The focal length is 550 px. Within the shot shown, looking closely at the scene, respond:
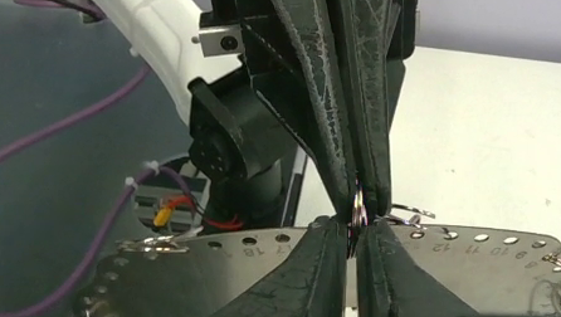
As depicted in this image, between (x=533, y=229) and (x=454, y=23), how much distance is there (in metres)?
0.294

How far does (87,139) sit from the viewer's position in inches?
23.00

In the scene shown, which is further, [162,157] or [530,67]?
[530,67]

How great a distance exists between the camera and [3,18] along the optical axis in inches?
28.46

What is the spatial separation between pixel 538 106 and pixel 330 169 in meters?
0.543

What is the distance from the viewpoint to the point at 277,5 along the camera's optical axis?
140 millimetres

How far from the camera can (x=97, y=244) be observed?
1.640 feet

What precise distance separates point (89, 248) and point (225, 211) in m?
0.119

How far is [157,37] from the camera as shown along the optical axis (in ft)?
1.421

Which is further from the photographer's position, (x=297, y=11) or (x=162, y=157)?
(x=162, y=157)

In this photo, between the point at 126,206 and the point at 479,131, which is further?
the point at 479,131

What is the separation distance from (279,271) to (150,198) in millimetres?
433

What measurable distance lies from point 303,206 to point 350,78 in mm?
386

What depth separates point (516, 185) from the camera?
0.524 meters

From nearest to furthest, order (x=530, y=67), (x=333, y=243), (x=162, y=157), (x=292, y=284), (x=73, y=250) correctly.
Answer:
1. (x=292, y=284)
2. (x=333, y=243)
3. (x=73, y=250)
4. (x=162, y=157)
5. (x=530, y=67)

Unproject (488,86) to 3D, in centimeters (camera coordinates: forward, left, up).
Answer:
(62.1, -24.7, 8.6)

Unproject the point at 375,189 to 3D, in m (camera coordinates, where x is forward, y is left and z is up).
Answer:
(0.139, -0.025, -0.008)

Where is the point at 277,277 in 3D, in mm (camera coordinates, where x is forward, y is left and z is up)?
(102, 0, -22)

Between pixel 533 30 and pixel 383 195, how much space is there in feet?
2.000

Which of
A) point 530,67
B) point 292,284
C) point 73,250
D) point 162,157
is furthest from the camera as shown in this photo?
point 530,67

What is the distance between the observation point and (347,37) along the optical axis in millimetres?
140

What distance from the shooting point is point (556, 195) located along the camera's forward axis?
0.513 meters

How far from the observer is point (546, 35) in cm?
64.6
